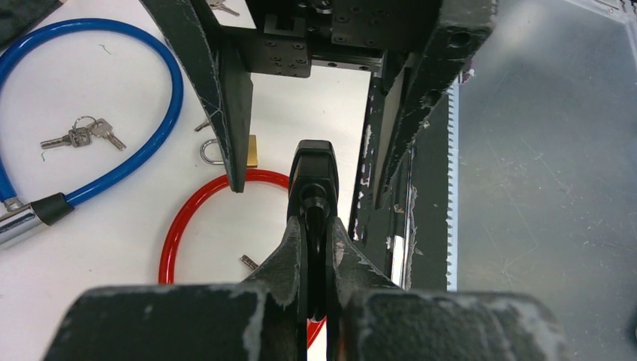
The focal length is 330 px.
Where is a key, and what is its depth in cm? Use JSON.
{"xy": [100, 128], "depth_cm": 32.2}
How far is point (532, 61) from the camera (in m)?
0.531
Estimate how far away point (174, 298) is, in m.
0.035
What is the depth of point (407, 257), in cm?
35.6
